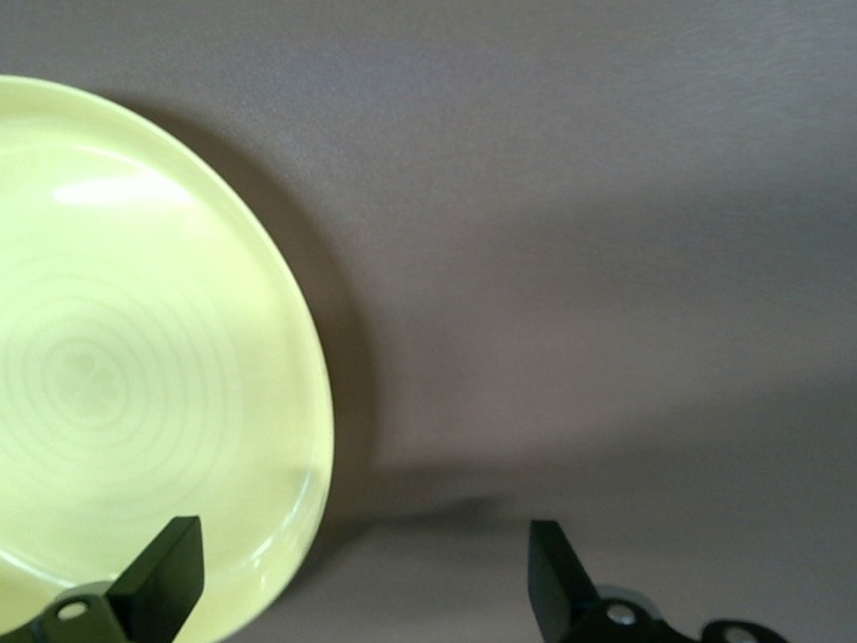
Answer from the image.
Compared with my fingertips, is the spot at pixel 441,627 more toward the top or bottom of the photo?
The spot at pixel 441,627 is closer to the bottom edge than the fingertips.
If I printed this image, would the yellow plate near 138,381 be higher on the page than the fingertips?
Yes.
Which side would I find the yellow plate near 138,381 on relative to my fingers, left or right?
For the yellow plate near 138,381, it's left.
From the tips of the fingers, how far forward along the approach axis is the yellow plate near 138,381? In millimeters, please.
Looks like 17 millimeters.
